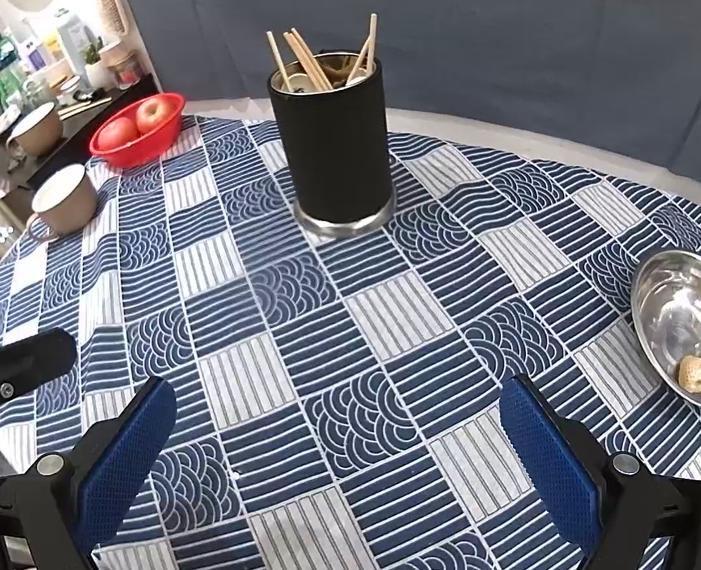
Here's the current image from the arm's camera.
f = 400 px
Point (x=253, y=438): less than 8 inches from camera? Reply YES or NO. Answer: NO
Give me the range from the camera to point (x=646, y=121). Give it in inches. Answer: 14.7 inches
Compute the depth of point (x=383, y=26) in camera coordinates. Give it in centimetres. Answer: 44.2 centimetres
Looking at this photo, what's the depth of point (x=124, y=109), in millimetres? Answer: 595 millimetres
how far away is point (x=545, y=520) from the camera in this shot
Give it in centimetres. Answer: 23.1 centimetres
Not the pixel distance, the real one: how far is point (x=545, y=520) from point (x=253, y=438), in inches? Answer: 9.2 inches
